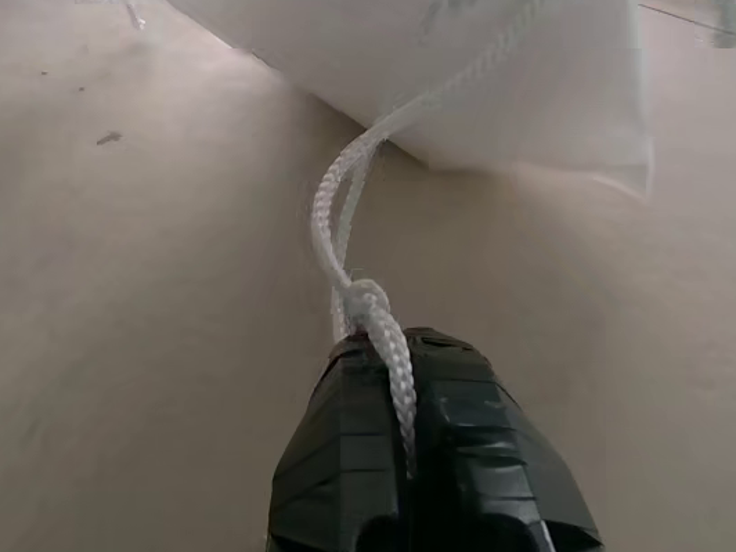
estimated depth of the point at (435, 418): 7 centimeters.
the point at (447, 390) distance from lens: 7 centimeters.
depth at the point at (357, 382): 7 centimeters.
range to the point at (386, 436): 6 centimeters.
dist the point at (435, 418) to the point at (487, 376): 1 centimeter.
